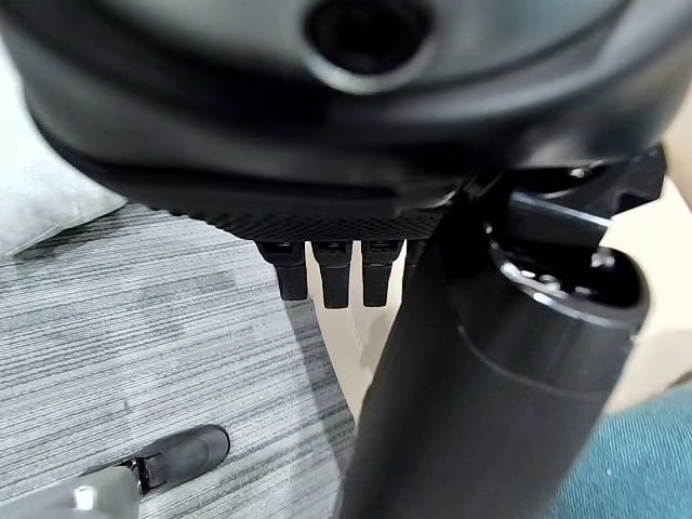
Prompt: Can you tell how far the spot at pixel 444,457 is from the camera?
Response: 72mm.

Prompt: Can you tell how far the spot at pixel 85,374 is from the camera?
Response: 516mm.

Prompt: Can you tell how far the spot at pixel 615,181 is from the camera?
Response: 61mm.

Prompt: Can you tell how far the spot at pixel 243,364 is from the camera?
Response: 592mm.

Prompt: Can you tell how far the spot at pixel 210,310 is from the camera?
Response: 596mm.

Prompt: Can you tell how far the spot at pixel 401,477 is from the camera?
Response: 81mm.

